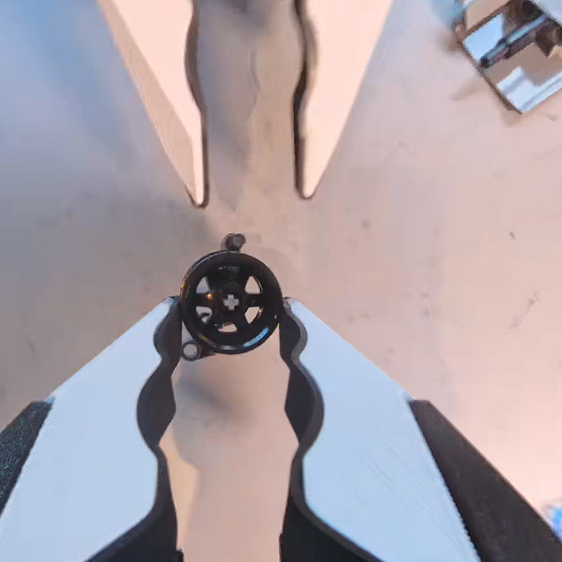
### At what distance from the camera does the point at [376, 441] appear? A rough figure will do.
8 centimeters

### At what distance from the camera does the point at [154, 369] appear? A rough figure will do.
10 centimeters

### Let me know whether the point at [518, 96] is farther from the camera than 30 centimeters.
No

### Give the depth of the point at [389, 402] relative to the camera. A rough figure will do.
9 centimeters

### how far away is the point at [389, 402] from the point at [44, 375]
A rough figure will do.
14 centimeters

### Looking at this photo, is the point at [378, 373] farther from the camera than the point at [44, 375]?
No

